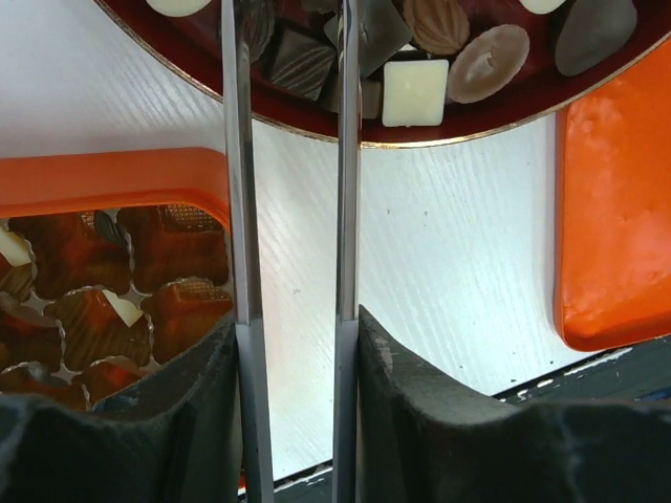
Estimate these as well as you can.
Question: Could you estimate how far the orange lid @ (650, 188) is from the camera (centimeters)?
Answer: I'd say 25.5 centimeters.

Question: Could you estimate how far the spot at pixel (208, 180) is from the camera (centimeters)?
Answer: I'd say 18.0 centimeters.

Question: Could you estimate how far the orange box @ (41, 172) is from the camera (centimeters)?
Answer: I'd say 18.9 centimeters.

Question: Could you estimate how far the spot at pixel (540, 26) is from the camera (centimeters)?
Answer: I'd say 19.6 centimeters.

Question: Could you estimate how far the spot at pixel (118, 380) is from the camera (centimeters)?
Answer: I'd say 23.6 centimeters.

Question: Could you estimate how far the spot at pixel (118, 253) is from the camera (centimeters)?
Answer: I'd say 21.3 centimeters.

